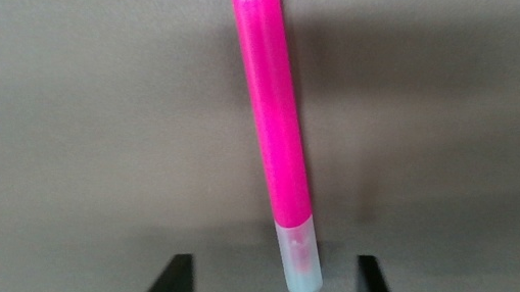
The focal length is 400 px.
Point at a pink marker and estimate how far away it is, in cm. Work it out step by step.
Location: (272, 119)
Edge pixels: (256, 129), (299, 122)
Size in the image = sqrt((299 - 256)^2 + (129 - 122)^2) = 44 px
Real size: about 1.5 cm
Depth = focal length * real size / size in the image = 400 * 1.5 / 44 = 13.6 cm
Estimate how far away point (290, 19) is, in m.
0.137
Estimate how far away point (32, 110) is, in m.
0.158
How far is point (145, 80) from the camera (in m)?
0.149
